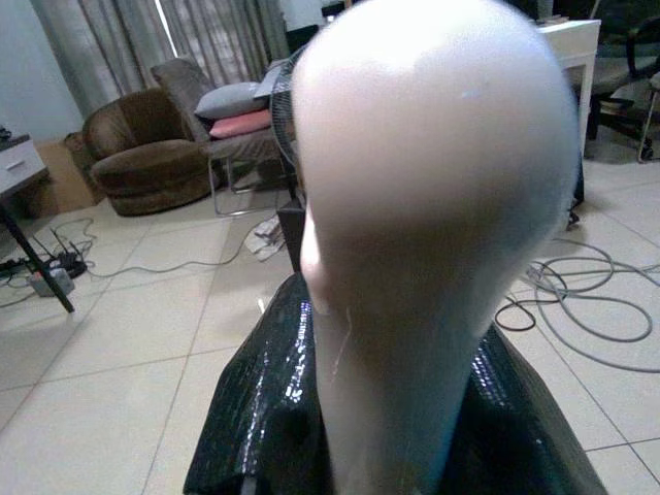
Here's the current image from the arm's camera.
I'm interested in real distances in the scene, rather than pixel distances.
The spot at pixel column 640, row 347 to the spot at pixel column 536, row 297, how far?
11.5 in.
The spot at pixel column 270, row 344 to the spot at pixel column 518, row 186, how far?
1.6 in.
The spot at pixel column 408, row 100 to the spot at pixel column 630, row 442, how far?
44.1 in.
Give me the range from the camera to the spot at pixel column 536, row 297.
50.9 in.
depth of the spot at pixel column 630, row 442
35.0 in.
